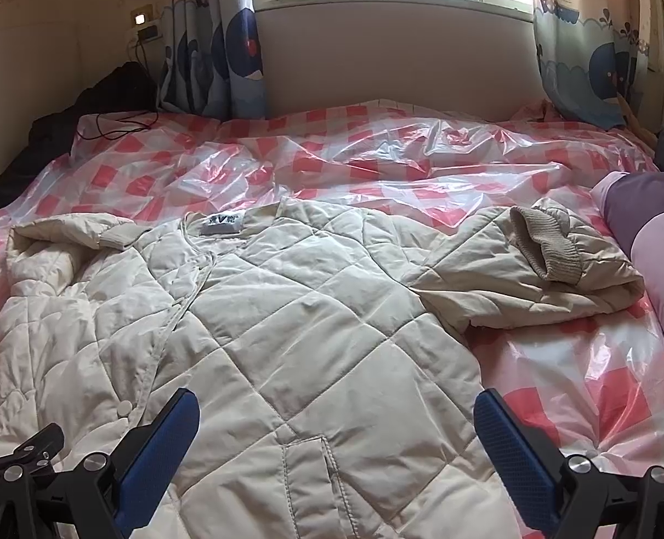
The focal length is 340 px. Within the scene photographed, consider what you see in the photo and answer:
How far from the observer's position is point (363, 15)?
2.591 ft

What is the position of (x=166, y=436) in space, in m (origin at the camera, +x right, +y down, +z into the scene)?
(-0.048, 0.047, 0.080)

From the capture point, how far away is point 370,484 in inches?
6.52

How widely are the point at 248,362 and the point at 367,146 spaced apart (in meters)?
0.531

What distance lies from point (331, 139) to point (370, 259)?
481mm

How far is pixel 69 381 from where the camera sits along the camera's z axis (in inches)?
8.55

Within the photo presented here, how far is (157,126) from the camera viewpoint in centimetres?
74.5

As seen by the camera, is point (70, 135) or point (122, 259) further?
point (70, 135)

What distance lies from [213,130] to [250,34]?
11.84 inches

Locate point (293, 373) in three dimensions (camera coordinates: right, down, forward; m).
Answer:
(-0.028, 0.075, 0.237)

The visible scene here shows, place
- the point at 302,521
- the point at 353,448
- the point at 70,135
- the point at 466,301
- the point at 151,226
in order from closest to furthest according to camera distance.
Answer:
1. the point at 302,521
2. the point at 353,448
3. the point at 466,301
4. the point at 151,226
5. the point at 70,135

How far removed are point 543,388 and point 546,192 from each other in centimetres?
43.2

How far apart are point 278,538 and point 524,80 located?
1259 mm

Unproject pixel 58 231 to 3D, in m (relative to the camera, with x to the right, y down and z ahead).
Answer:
(-0.418, -0.068, 0.394)

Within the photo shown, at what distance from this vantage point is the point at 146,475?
0.065 m

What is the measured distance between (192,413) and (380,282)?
8.93 inches

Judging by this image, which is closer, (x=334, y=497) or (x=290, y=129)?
(x=334, y=497)

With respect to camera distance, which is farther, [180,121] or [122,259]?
[180,121]

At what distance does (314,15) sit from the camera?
789 millimetres

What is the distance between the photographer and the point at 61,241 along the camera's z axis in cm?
40.3

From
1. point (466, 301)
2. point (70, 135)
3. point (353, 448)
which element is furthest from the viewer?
point (70, 135)

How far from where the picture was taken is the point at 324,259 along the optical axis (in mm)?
348

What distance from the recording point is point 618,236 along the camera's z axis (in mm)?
390
